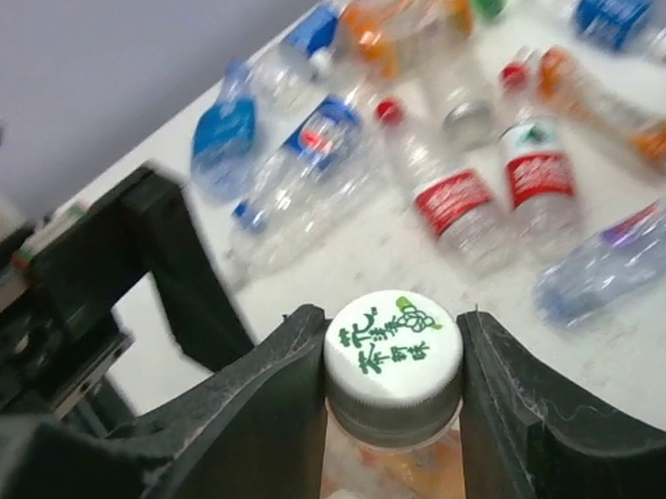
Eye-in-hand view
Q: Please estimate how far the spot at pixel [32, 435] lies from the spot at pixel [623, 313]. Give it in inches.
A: ~21.2 in
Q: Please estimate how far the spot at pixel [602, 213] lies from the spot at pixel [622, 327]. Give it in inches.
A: ~4.8 in
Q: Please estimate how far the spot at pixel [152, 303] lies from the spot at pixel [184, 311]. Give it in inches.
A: ~15.8 in
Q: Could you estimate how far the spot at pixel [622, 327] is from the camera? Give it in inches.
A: Estimated at 19.2 in.
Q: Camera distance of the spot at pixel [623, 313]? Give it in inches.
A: Somewhere near 19.5 in.
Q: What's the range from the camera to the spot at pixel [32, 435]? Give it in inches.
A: Close to 1.4 in.
